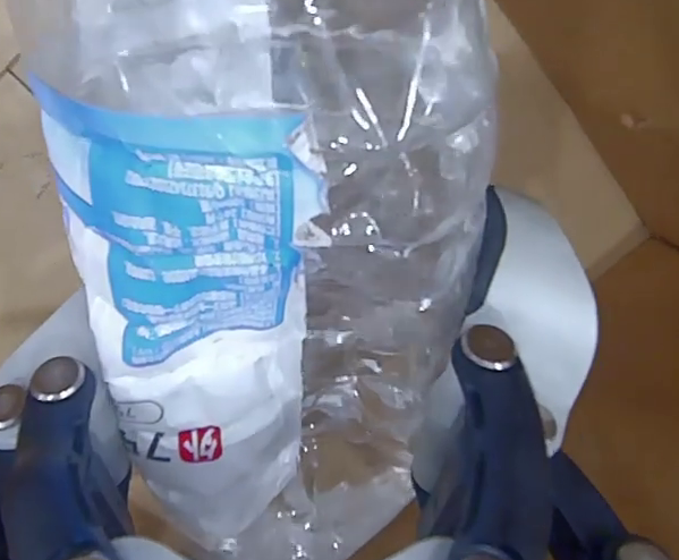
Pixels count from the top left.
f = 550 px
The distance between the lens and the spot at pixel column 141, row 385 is 3.3 in.
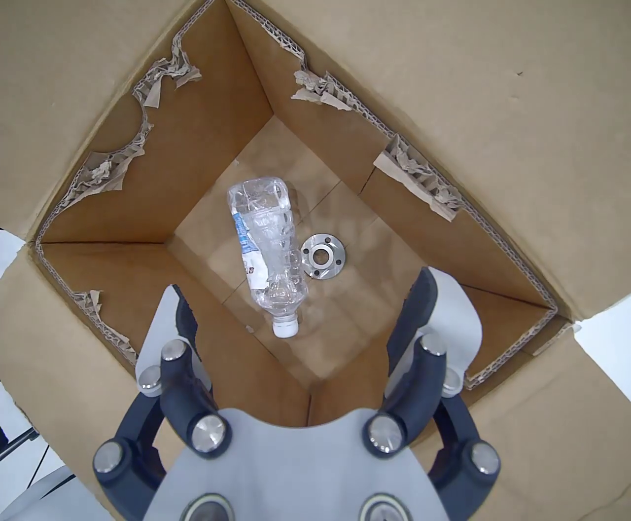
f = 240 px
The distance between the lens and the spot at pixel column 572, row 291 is 4.7 in.
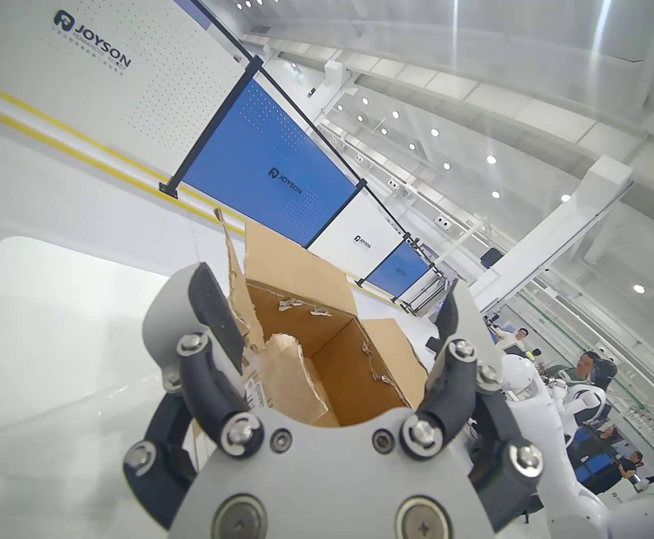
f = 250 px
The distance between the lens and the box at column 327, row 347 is 22.7 in.
